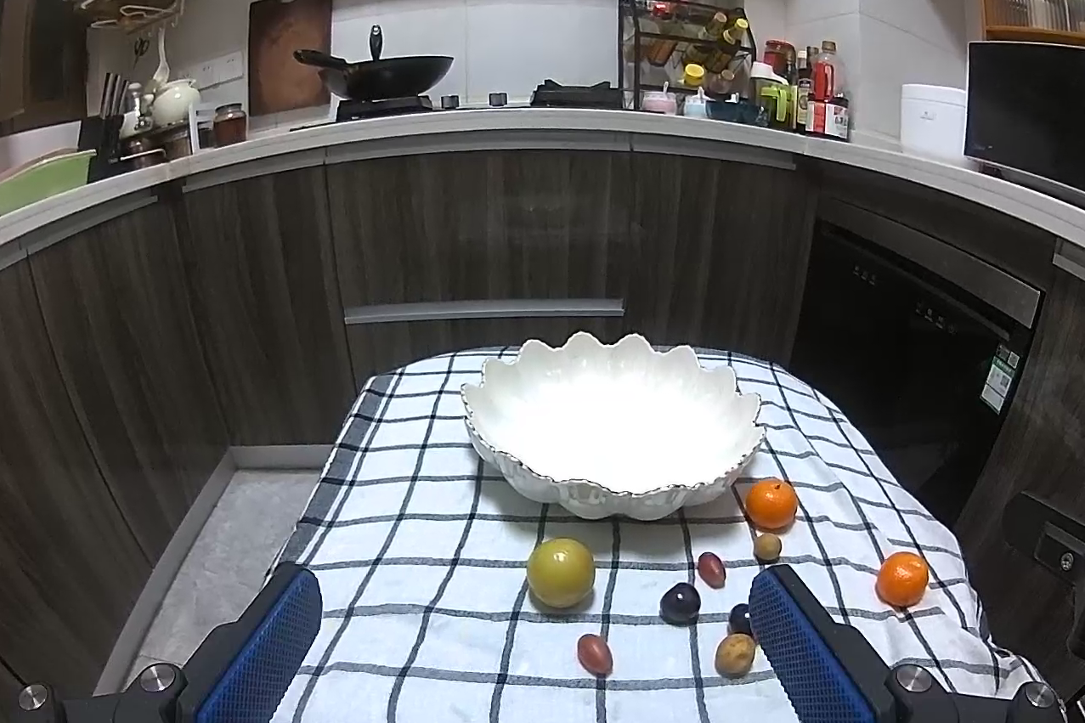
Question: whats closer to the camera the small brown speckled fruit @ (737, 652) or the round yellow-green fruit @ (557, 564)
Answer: the small brown speckled fruit

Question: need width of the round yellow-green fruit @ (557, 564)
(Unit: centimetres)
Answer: 4.5cm

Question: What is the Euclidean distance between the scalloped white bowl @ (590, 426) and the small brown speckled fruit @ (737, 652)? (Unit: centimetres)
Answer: 30.3cm

